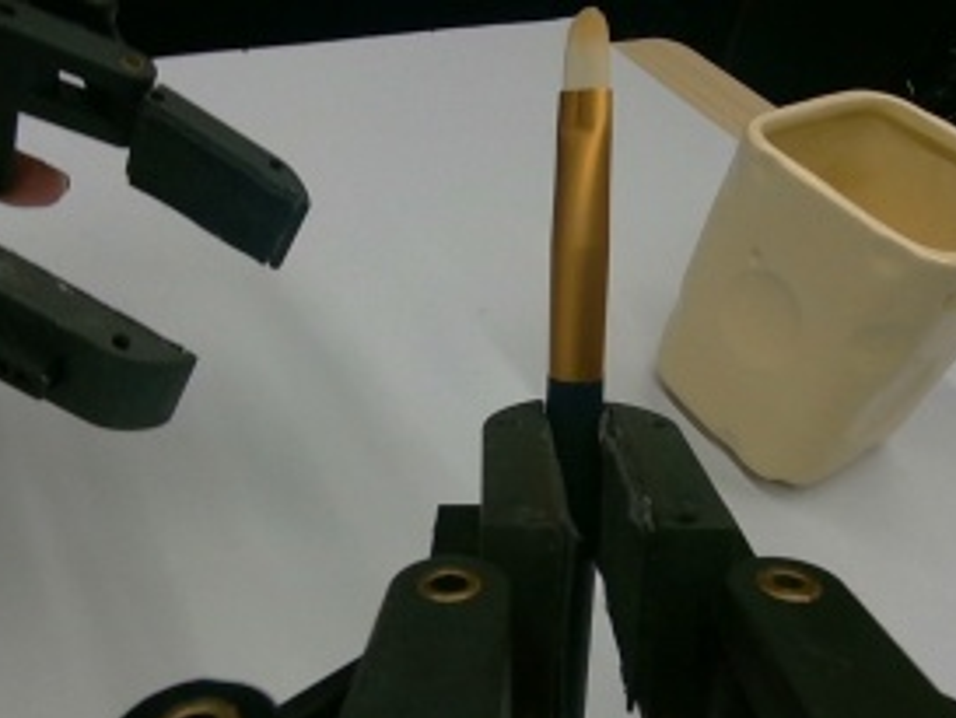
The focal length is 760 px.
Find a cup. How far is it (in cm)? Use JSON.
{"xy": [877, 225], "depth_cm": 20.2}
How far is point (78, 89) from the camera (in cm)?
16.6
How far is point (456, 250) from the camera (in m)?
0.350
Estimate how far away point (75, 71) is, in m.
0.158
